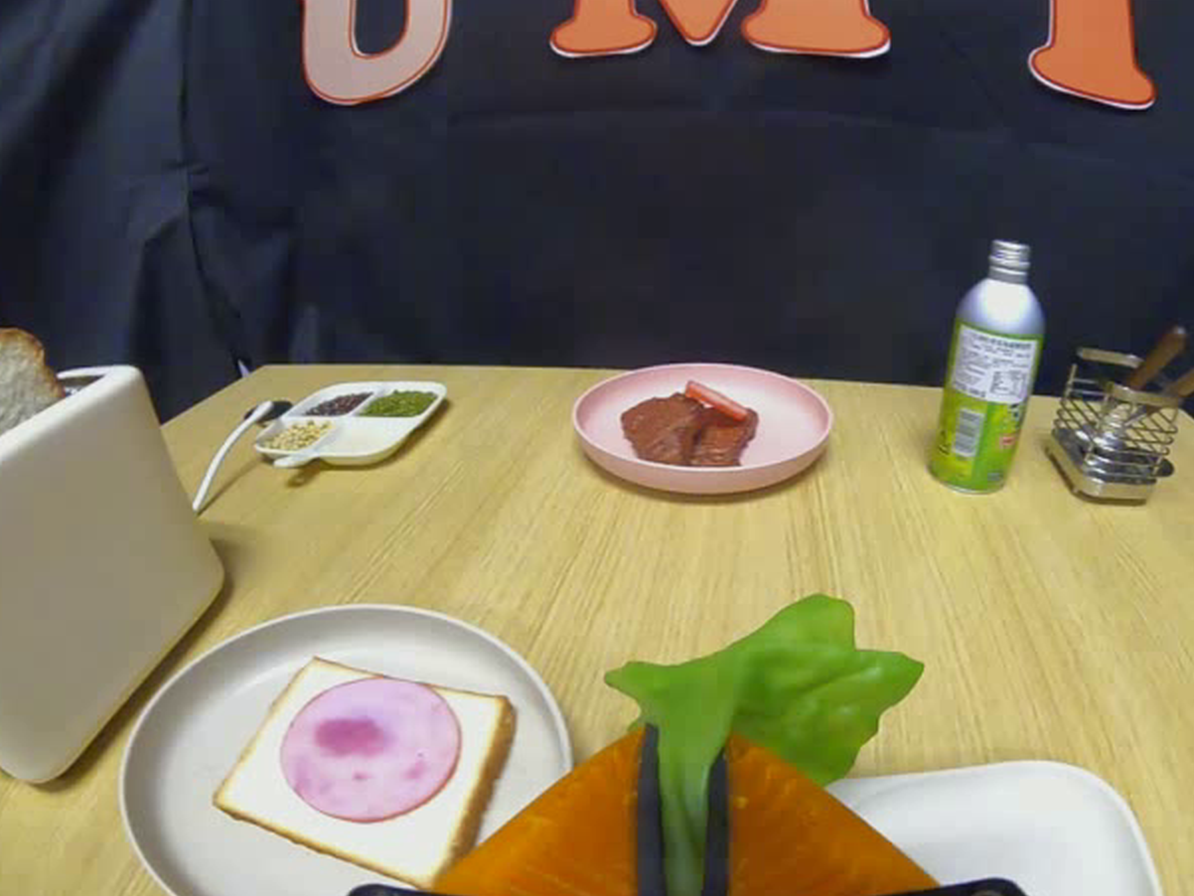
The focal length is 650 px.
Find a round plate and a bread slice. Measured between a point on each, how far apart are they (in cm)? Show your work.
Round plate: at (789, 408), depth ≈ 57.2 cm
Bread slice: at (408, 845), depth ≈ 17.6 cm
Gap across the image ≈ 28.5 cm
Depth gap = 57.2 − 17.6 = 39.6 cm
Total distance = √(gap across the image² + depth gap²) = √(28.5² + 39.6²) = 48.8 cm
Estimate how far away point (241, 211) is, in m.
0.80
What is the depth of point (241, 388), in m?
0.70
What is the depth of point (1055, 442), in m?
0.51
